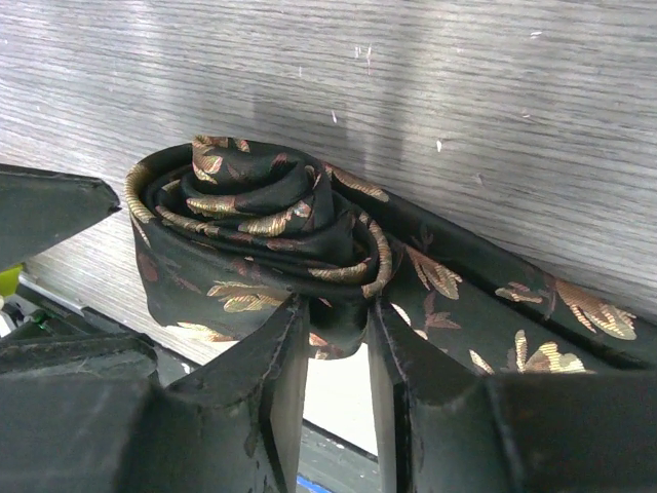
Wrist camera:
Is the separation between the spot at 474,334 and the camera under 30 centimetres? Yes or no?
yes
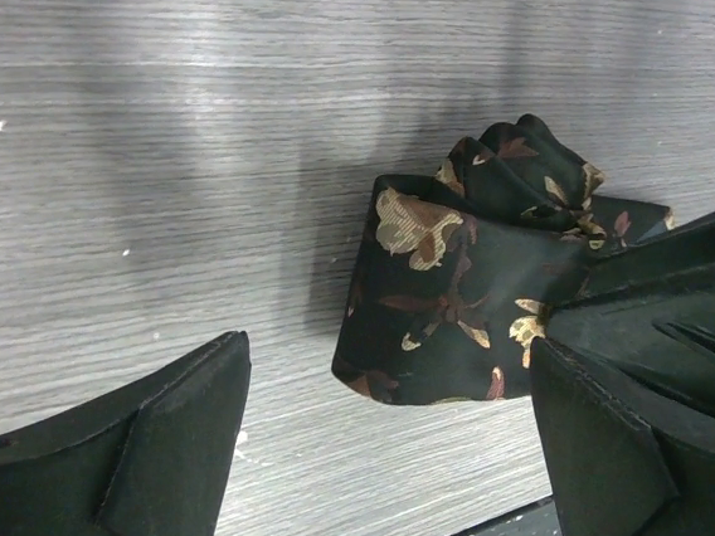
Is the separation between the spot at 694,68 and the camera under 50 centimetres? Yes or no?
yes
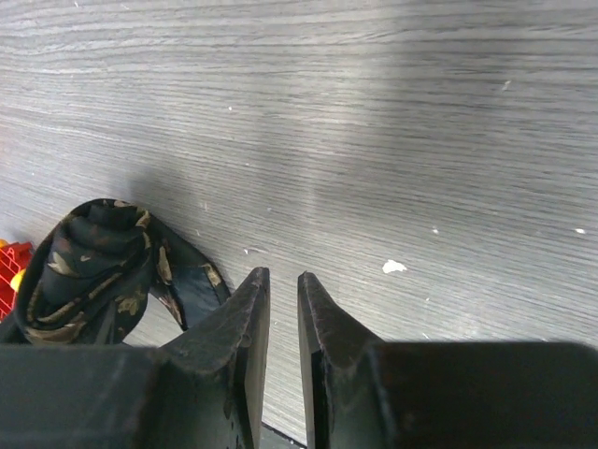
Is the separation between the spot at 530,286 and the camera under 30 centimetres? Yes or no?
yes
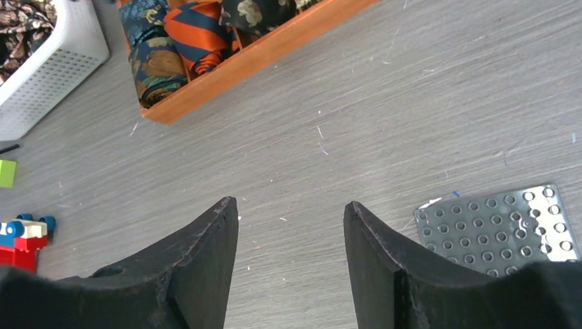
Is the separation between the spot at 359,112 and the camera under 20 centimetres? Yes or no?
no
